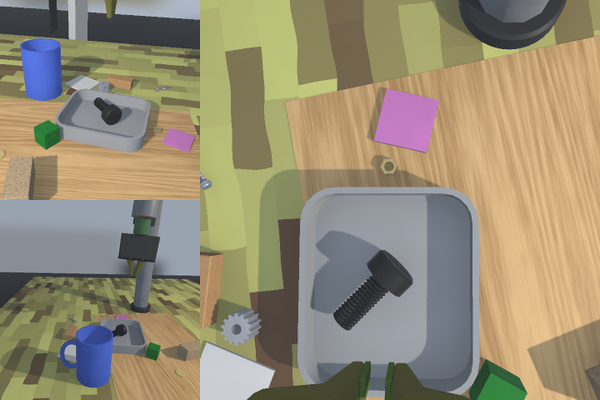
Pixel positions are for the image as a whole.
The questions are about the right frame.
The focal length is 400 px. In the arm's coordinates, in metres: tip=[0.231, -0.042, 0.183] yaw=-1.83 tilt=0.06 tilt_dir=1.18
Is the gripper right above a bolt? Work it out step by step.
Bolt: pixel (374, 288)
Spot straight below the gripper: (415, 279)
Offset right in the picture ≈ -0.031 m
Offset up in the picture ≈ -0.004 m
Picture right, in the arm's axes = (cos(yaw), sin(yaw)) = (cos(-1.83), sin(-1.83)) = (-0.256, -0.967)
Picture up, in the arm's axes = (-sin(yaw), cos(yaw)) = (0.967, -0.256)
Move = offset right × picture right + offset up × picture up = -0.031 × (-0.256, -0.967) + (-0.004) × (0.967, -0.256) = (0.004, 0.031) m
New position = tip + move = (0.231, -0.042) + (0.004, 0.031) = (0.235, -0.011) m
Length of the move = √(0.004² + 0.031²) = 0.031 m
Lined up (within 0.02 m)? 0.031 ≥ 0.02, so no
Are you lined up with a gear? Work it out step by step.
Gear: pixel (241, 327)
Spot straight below the gripper: (415, 279)
Offset right in the picture ≈ -0.142 m
Offset up in the picture ≈ -0.042 m
Picture right, in the arm's axes = (cos(yaw), sin(yaw)) = (cos(-1.83), sin(-1.83)) = (-0.256, -0.967)
Picture up, in the arm's axes = (-sin(yaw), cos(yaw)) = (0.967, -0.256)
Move = offset right × picture right + offset up × picture up = -0.142 × (-0.256, -0.967) + (-0.042) × (0.967, -0.256) = (-0.004, 0.148) m
New position = tip + move = (0.231, -0.042) + (-0.004, 0.148) = (0.227, 0.106) m
Length of the move = √((-0.004)² + 0.148²) = 0.148 m
Lined up (within 0.02 m)? 0.148 ≥ 0.02, so no
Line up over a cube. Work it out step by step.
Cube: pixel (497, 384)
Spot straight below the gripper: (415, 279)
Offset right in the picture ≈ 0.067 m
Offset up in the picture ≈ -0.072 m
Picture right, in the arm's axes = (cos(yaw), sin(yaw)) = (cos(-1.83), sin(-1.83)) = (-0.256, -0.967)
Picture up, in the arm's axes = (-sin(yaw), cos(yaw)) = (0.967, -0.256)
Move = offset right × picture right + offset up × picture up = 0.067 × (-0.256, -0.967) + (-0.072) × (0.967, -0.256) = (-0.087, -0.046) m
New position = tip + move = (0.231, -0.042) + (-0.087, -0.046) = (0.144, -0.088) m
Length of the move = √((-0.087)² + (-0.046)²) = 0.098 m
Lined up to begin with (within 0.02 m)? 0.098 ≥ 0.02, so no
